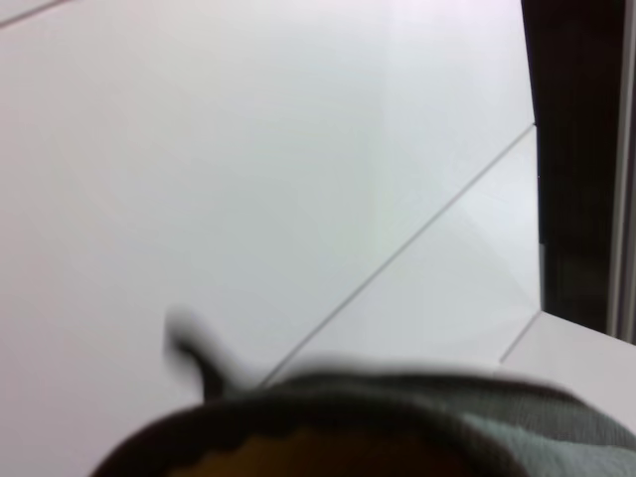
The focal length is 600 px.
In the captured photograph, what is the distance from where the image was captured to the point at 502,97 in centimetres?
78.6

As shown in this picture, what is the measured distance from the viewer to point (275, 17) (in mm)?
500

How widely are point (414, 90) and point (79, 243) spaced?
386mm

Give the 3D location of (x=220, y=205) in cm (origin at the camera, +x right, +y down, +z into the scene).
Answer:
(-7.7, -3.1, 51.1)

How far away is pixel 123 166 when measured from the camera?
444mm

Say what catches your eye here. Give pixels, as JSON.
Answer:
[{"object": "towel", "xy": [417, 418]}]

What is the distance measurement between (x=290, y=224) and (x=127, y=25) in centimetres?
23.1

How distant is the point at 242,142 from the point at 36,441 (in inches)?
11.23

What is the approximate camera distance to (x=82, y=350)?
0.470 metres

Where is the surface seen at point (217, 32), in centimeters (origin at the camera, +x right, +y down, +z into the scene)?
(-7.2, -16.0, 46.5)

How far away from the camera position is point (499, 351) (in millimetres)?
978

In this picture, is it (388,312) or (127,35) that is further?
(388,312)

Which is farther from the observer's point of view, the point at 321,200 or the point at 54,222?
the point at 321,200

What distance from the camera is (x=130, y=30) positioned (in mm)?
419

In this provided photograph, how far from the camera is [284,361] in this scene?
0.620 meters

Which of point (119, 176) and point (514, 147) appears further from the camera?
point (514, 147)

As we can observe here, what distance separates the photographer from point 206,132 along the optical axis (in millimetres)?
482

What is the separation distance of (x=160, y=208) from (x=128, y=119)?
7.3cm
